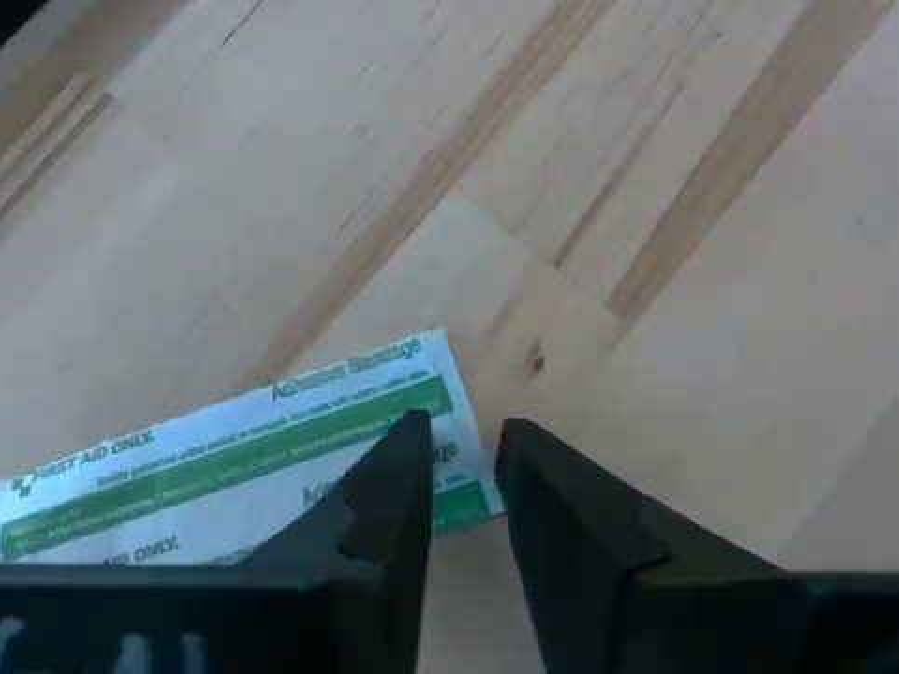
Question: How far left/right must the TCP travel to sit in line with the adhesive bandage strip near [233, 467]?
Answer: For the adhesive bandage strip near [233, 467]: 37 millimetres left.

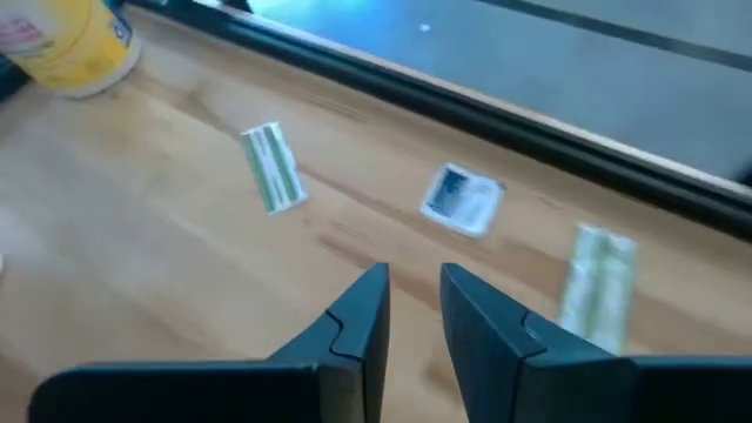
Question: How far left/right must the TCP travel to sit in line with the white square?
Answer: For the white square: 49 millimetres right.

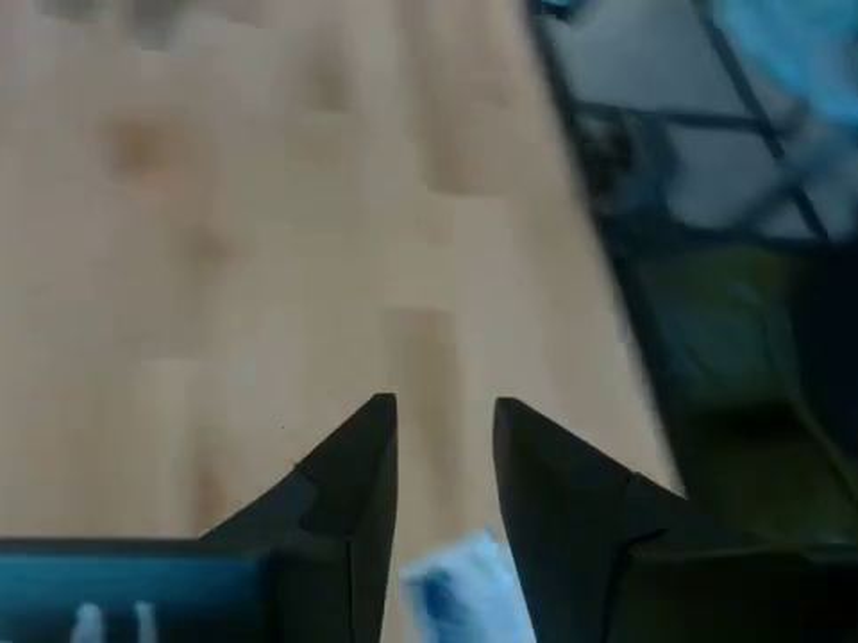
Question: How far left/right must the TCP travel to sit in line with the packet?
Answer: For the packet: 12 millimetres right.

